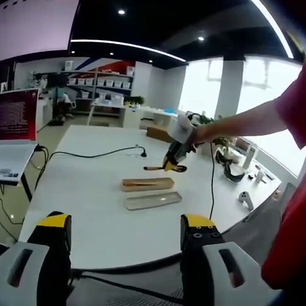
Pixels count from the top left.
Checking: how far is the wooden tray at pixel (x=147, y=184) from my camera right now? Approx. 562 mm
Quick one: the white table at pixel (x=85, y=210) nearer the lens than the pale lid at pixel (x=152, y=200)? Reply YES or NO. YES
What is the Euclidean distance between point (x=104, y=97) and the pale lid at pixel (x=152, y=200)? Approx. 5664 mm
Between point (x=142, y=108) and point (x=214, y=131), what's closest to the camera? Point (x=214, y=131)
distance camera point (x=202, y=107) Approx. 3667 mm
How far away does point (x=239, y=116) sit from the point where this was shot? Approx. 336 mm
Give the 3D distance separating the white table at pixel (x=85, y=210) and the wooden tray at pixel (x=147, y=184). Approx. 280 mm
